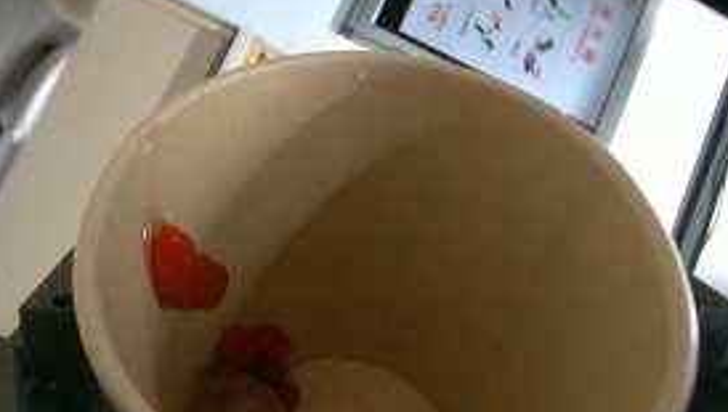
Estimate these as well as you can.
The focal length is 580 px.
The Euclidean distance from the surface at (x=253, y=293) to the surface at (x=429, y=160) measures fifty millimetres.
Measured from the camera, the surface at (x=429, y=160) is one hundred fourteen millimetres away.
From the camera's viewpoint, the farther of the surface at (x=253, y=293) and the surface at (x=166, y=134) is the surface at (x=253, y=293).
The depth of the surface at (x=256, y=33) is one thousand four hundred sixty-four millimetres.
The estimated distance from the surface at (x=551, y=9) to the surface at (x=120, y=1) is one thousand one hundred forty-one millimetres.
